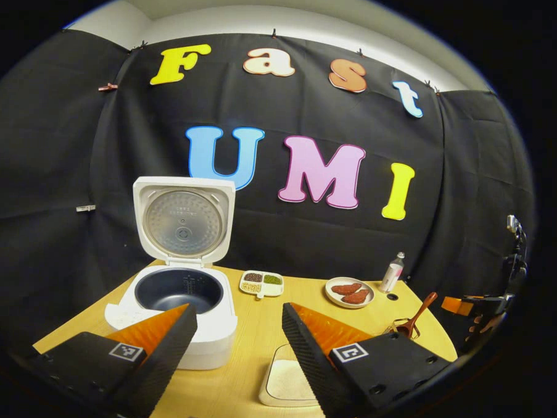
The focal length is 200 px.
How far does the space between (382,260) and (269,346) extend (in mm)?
707

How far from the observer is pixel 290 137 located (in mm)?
754

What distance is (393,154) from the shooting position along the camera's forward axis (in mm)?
762

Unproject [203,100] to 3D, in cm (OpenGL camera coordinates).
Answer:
(-30.1, 55.5, -70.5)

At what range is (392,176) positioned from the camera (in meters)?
0.78

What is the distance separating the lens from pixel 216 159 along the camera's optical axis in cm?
75.5

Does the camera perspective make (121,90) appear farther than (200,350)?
Yes

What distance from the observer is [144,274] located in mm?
369

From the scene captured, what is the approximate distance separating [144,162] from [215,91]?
488mm

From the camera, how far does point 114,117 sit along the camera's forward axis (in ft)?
2.05

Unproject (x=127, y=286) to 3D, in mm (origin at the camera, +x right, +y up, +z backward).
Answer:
(-489, -297, -468)

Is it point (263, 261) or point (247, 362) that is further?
point (263, 261)

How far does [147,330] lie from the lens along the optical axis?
0.259ft

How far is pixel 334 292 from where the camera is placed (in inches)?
25.81

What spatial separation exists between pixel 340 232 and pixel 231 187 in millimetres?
569

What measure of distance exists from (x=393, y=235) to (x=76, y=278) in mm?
1553

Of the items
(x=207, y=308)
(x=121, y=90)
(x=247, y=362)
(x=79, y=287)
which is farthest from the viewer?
(x=121, y=90)
